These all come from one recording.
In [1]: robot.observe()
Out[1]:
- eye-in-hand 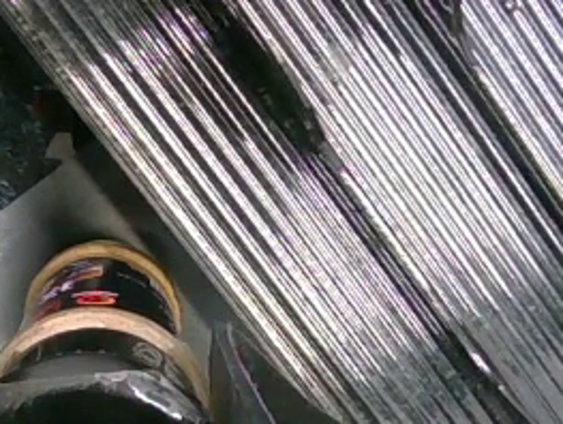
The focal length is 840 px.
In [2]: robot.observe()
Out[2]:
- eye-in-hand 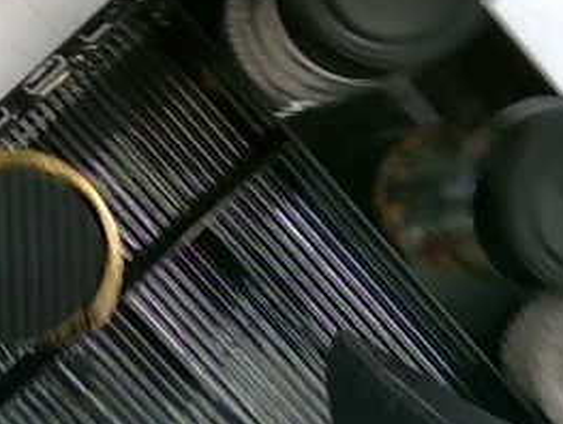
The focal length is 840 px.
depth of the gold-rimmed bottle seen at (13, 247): 165 millimetres
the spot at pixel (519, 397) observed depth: 349 millimetres
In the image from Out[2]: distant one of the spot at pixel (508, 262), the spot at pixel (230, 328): the spot at pixel (230, 328)
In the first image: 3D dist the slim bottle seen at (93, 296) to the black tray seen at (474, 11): 125 millimetres
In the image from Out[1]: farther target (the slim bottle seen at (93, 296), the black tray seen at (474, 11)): the black tray
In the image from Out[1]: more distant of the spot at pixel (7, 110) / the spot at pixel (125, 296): the spot at pixel (7, 110)
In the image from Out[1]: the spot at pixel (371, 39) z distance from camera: 223 millimetres
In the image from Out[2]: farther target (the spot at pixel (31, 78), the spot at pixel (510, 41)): the spot at pixel (510, 41)
